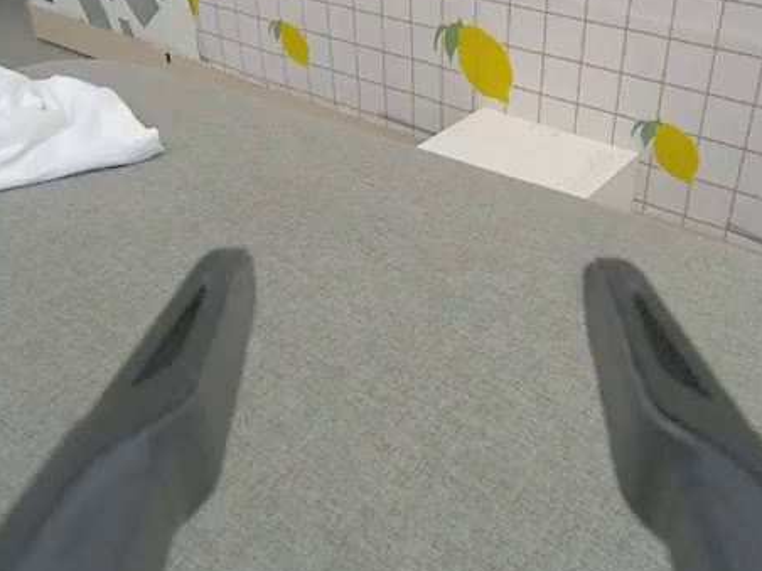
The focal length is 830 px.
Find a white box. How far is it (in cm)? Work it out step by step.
Pixel: (526, 150)
Opposite edges: (449, 126), (631, 183)
Size in the image = √((631 − 449)² + (183 − 126)²) = 191 px
Actual size ≈ 23.4 cm
Distance = focal length × actual size / size in the image = 830 × 23.4 / 191 = 101.7 cm
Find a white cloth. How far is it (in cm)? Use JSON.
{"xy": [9, 130], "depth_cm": 48.0}
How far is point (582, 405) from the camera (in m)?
0.303
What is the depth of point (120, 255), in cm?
39.6
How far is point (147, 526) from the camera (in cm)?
7.7
